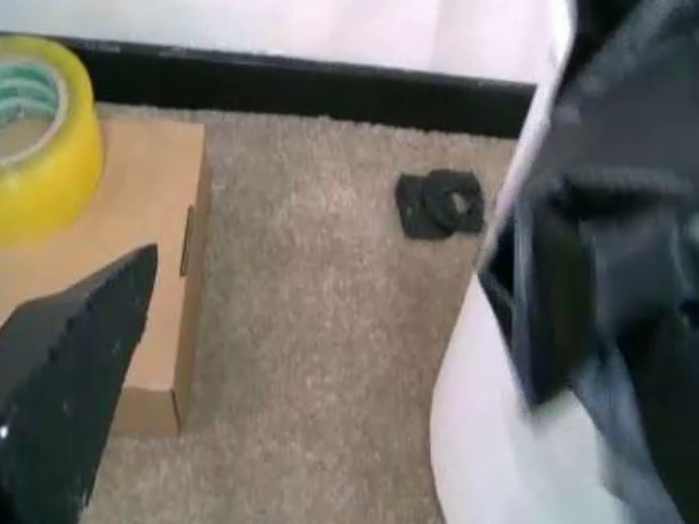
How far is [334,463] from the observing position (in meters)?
0.379

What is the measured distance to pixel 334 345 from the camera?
427 millimetres

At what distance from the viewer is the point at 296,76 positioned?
47.3 cm

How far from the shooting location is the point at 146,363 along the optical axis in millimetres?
333

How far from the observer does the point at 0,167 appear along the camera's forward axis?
0.320 meters

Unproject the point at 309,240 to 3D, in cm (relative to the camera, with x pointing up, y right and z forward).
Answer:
(1.4, -3.5, 46.1)

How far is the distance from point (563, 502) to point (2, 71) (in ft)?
1.336

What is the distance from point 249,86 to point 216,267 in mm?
132

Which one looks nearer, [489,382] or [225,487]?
[489,382]

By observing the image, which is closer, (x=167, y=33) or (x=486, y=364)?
(x=486, y=364)

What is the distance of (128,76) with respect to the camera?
45.9 centimetres

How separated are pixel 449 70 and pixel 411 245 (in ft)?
0.409

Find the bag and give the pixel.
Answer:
(686, 246)

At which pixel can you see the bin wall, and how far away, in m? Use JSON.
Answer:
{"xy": [533, 473], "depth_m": 0.252}

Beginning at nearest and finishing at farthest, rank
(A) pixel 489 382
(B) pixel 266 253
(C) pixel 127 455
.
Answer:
(A) pixel 489 382 < (C) pixel 127 455 < (B) pixel 266 253

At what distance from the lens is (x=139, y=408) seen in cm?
34.5

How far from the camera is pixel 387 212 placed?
1.609 ft

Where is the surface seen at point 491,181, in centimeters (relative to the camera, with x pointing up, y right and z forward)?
(5.9, 13.9, 52.7)
